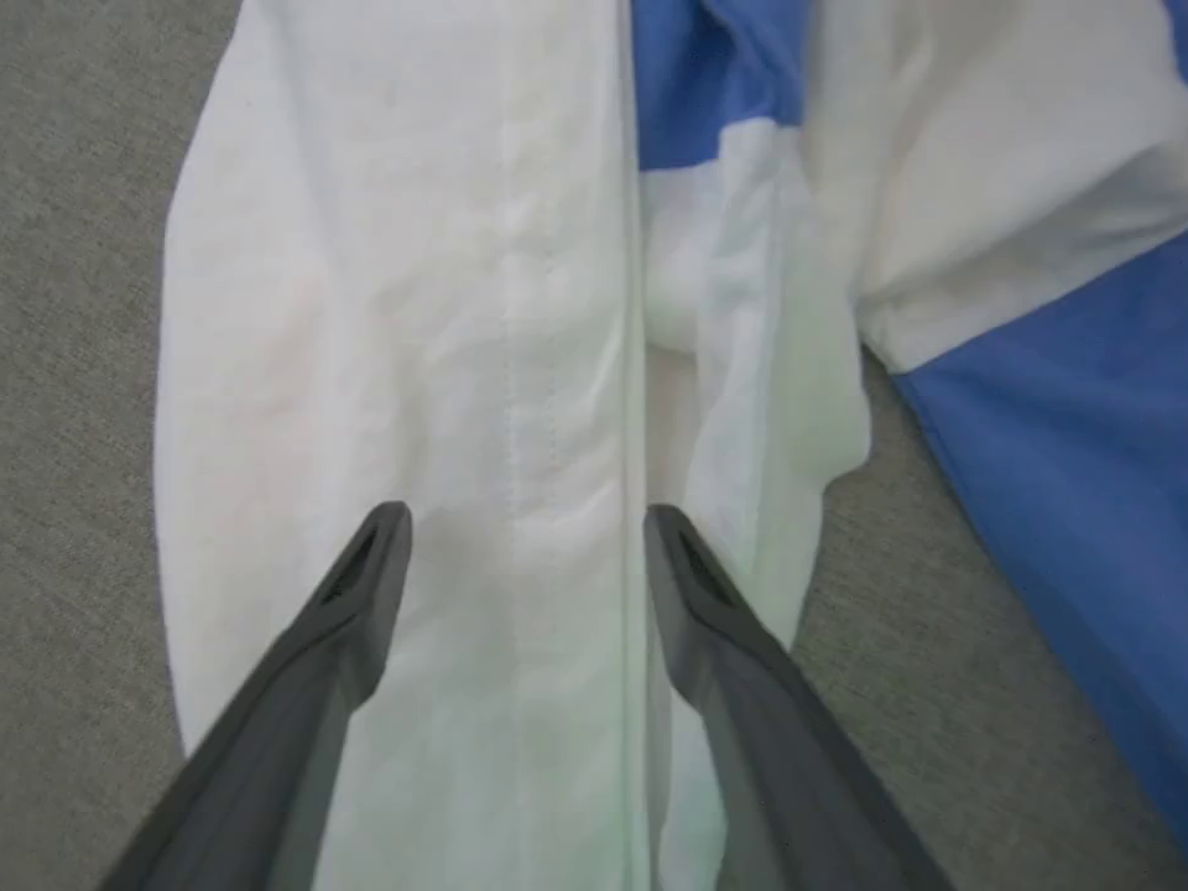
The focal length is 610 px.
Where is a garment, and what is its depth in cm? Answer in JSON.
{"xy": [561, 220], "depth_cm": 11.3}
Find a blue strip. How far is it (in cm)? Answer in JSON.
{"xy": [1121, 416], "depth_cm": 12.1}
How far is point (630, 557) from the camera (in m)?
0.11
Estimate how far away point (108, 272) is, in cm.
14.5
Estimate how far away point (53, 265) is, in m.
0.15
